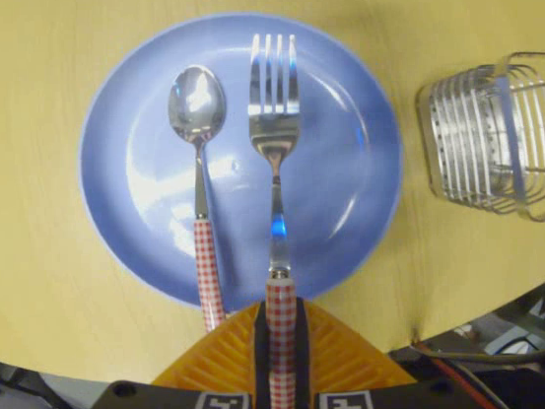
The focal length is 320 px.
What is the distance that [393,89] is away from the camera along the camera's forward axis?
20.4 centimetres

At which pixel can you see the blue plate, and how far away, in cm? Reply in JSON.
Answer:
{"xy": [143, 168], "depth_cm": 18.9}

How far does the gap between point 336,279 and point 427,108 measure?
147 millimetres

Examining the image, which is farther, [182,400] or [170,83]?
[170,83]

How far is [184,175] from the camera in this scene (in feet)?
0.63

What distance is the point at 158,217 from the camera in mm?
195

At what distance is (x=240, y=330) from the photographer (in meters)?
0.12

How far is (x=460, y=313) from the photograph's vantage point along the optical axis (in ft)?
0.75

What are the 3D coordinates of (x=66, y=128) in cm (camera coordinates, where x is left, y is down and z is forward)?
(14.3, -5.6, 18.5)

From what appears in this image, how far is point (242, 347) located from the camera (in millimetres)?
108

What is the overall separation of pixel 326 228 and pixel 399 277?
0.08 metres

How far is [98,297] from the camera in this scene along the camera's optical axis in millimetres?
204

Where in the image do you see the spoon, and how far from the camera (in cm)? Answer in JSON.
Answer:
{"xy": [198, 108], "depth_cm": 18.3}

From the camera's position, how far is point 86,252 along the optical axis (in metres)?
0.20

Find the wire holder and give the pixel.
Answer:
(507, 133)

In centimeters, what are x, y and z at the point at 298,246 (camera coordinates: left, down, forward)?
(-1.6, 3.1, 20.5)

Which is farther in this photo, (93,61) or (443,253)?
(443,253)

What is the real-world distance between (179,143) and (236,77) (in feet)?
0.19

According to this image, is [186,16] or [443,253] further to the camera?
[443,253]

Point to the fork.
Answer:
[274,108]

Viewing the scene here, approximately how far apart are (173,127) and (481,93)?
18.8 cm
